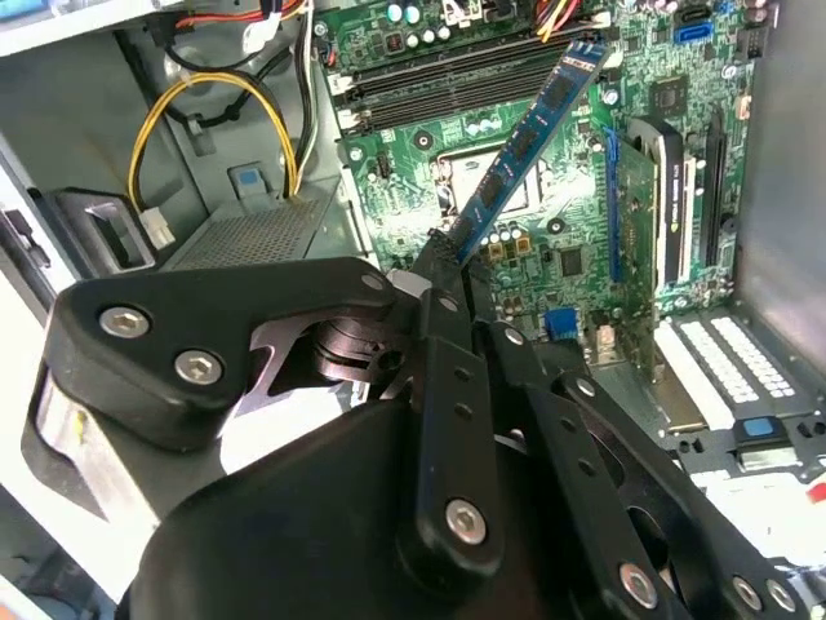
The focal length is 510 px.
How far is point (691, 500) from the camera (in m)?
0.092
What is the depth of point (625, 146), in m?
0.288
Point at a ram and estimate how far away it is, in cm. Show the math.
Location: (520, 145)
Edges: (456, 245), (593, 44)
Size in the image = √((593 − 456)² + (245 − 44)²) = 243 px
True size ≈ 6.8 cm
Distance = focal length × true size ÷ size in the image = 510 × 6.8 ÷ 243 = 14.3 cm
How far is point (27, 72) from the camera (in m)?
0.206
